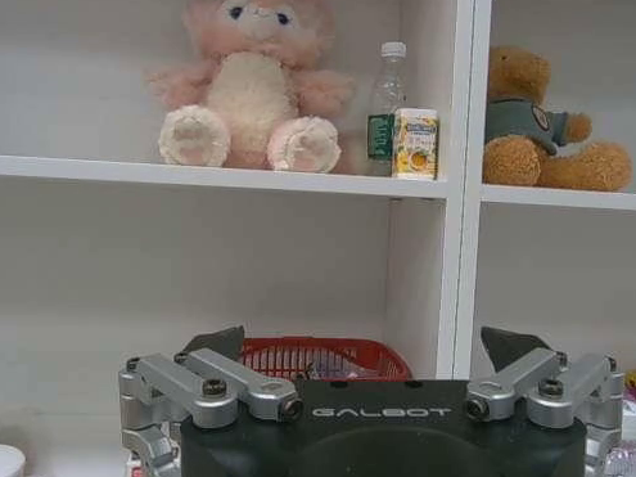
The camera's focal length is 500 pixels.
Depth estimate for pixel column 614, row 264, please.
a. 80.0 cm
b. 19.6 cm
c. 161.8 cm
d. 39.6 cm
a
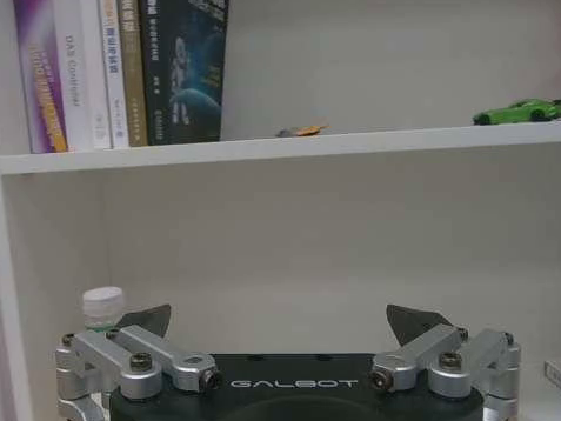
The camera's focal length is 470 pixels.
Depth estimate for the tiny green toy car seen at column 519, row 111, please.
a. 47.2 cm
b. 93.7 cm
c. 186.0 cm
a
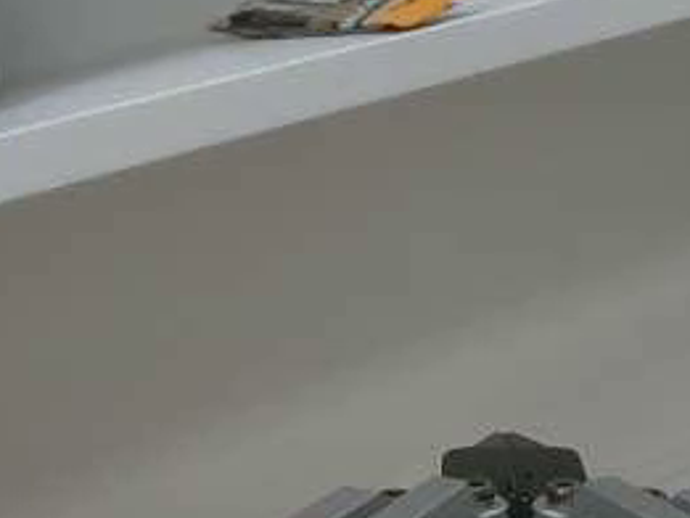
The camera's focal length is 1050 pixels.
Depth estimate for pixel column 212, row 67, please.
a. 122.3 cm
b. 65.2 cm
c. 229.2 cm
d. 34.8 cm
d
